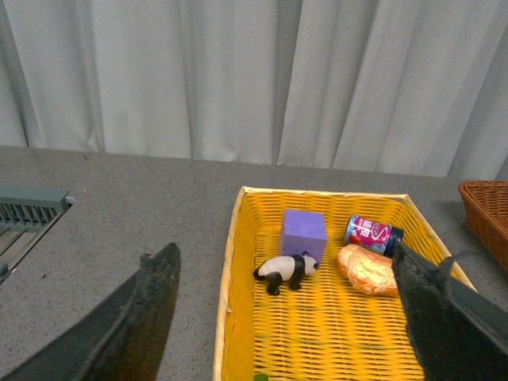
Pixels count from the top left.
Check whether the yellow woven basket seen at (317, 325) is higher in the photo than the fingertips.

No.

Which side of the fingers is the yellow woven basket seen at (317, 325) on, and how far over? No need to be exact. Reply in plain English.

For the fingers to line up with the yellow woven basket seen at (317, 325), the hand should shift 7 centimetres right.

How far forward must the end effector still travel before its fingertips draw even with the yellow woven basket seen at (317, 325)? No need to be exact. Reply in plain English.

The forward distance from the fingertips along the gripper's pointing direction to the yellow woven basket seen at (317, 325) is 18 centimetres.

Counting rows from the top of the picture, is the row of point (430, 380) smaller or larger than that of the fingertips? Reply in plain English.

The row number is larger for point (430, 380).

